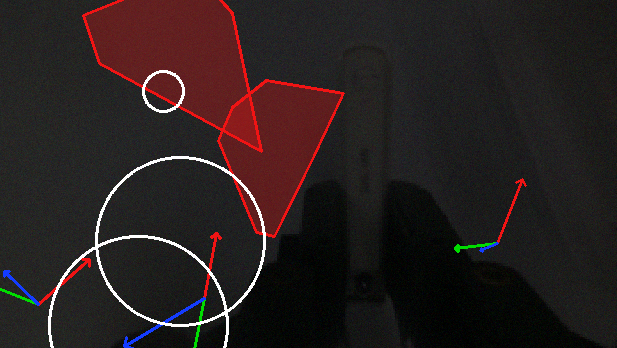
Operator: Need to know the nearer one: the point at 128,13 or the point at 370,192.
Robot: point at 370,192
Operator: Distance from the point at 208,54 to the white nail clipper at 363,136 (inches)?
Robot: 4.8
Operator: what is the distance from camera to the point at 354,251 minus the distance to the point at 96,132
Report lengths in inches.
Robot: -3.3
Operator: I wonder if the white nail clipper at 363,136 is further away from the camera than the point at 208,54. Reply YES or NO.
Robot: NO
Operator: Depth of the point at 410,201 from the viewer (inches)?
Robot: 3.5
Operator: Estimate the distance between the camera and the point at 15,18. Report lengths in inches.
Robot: 8.0
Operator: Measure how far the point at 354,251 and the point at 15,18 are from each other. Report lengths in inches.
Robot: 8.5
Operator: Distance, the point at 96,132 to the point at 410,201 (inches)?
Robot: 5.8
